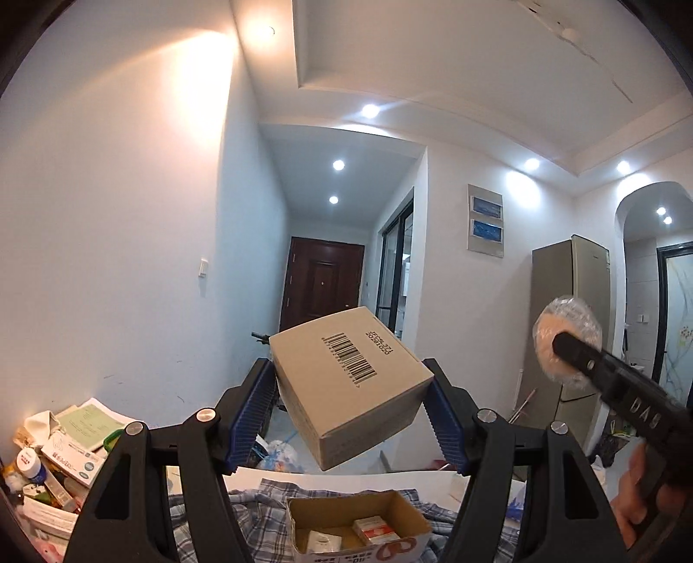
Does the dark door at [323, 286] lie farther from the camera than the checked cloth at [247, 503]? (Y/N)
Y.
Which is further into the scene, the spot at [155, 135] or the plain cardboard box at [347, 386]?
Probably the spot at [155, 135].
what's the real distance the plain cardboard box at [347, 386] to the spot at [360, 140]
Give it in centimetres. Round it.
roughly 206 centimetres
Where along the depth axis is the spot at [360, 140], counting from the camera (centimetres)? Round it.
177 centimetres, roughly.
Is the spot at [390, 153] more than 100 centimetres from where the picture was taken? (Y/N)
Y.
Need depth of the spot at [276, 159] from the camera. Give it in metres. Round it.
Depth: 2.26 metres.
